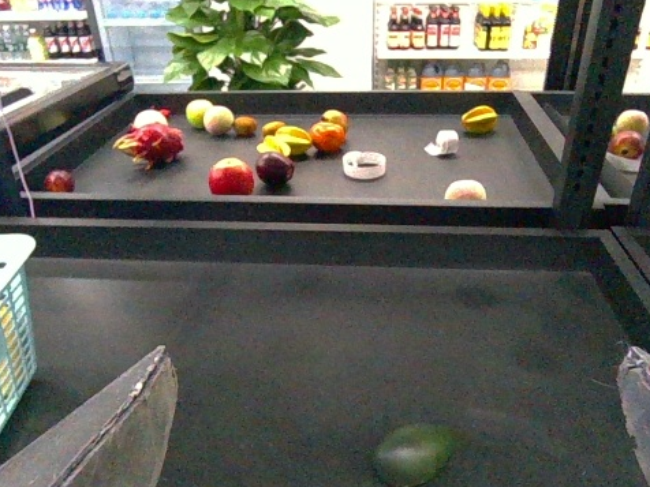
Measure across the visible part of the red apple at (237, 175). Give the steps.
Real size ≈ 8.8 cm
Edges: (209, 175), (253, 175)
Apparent size = 253 - 209 = 44 px
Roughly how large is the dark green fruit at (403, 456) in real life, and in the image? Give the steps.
Real size ≈ 8.1 cm
Edges: (374, 456), (451, 456)
Apparent size = 451 - 374 = 77 px
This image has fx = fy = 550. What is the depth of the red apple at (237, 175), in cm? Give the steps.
Distance = focal length * real size / apparent size = 550 * 8.8 / 44 = 110.0 cm
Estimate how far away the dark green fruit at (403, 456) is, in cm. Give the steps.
Distance = focal length * real size / apparent size = 550 * 8.1 / 77 = 57.9 cm
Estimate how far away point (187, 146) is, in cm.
141.3
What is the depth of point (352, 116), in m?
1.595
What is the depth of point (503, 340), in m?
0.754
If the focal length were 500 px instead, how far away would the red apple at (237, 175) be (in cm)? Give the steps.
Distance = focal length * real size / apparent size = 500 * 8.8 / 44 = 100.0 cm
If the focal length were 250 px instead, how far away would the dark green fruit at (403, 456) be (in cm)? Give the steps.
Distance = focal length * real size / apparent size = 250 * 8.1 / 77 = 26.3 cm
